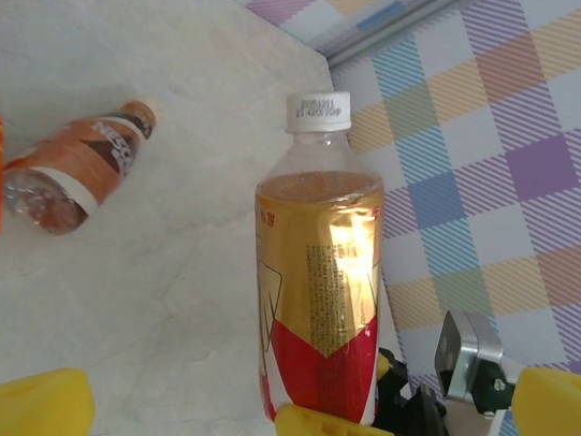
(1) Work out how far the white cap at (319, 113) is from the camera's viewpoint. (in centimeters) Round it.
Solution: 19 cm
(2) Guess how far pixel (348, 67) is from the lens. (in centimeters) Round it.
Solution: 86 cm
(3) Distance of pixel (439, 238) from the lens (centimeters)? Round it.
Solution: 76 cm
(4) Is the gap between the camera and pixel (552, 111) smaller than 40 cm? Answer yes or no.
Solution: no
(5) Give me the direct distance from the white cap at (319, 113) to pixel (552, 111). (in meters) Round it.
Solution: 0.63 m
